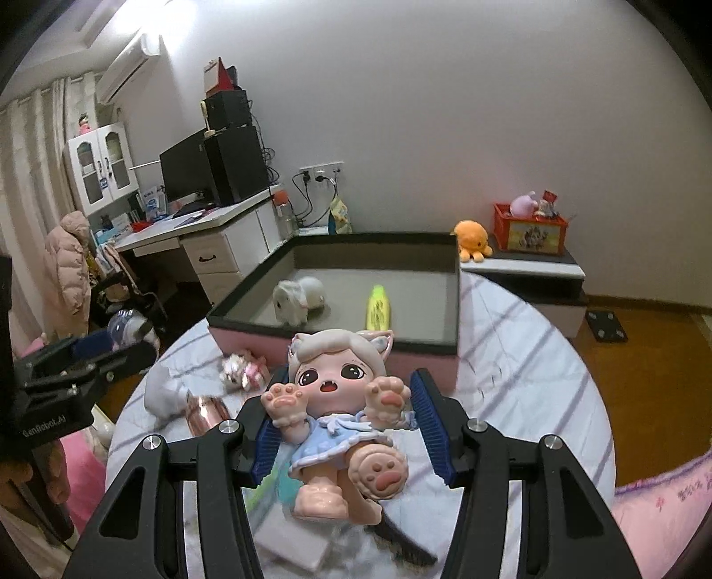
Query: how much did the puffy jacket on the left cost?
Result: i can't tell what the jacket cost from a photo.
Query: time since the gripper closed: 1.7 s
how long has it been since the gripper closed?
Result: it's been 1.7 s since the gripper closed.
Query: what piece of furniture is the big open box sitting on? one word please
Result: table
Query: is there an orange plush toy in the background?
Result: yes, there's a round orange plush toy behind the big box.
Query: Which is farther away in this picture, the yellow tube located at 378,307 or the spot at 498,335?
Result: the yellow tube located at 378,307
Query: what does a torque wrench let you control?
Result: it lets you control how tightly a bolt or nut gets turned.
